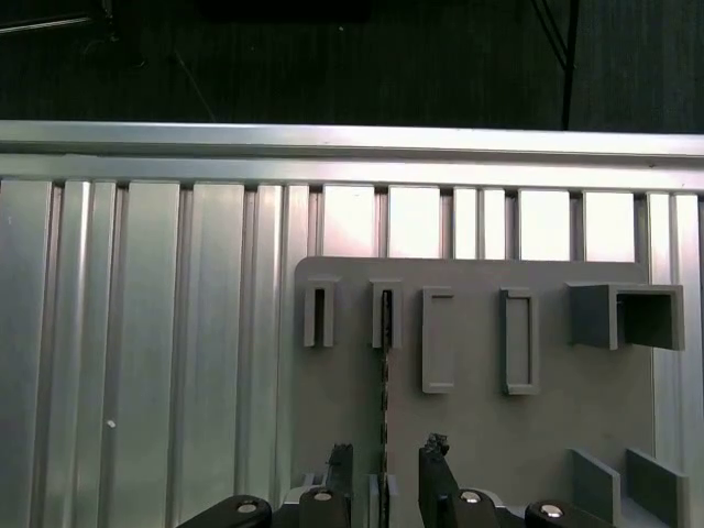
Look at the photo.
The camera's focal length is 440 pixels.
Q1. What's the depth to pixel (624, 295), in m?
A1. 0.244

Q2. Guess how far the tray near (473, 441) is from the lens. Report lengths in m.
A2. 0.250

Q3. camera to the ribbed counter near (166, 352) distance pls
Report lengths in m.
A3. 0.259

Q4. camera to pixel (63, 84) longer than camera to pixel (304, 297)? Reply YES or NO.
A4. YES

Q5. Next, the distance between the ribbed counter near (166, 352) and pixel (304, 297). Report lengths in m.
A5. 0.089

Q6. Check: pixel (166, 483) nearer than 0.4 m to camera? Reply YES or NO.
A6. YES

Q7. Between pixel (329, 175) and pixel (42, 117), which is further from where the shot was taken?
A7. pixel (42, 117)

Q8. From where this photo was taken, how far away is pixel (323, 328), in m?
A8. 0.233

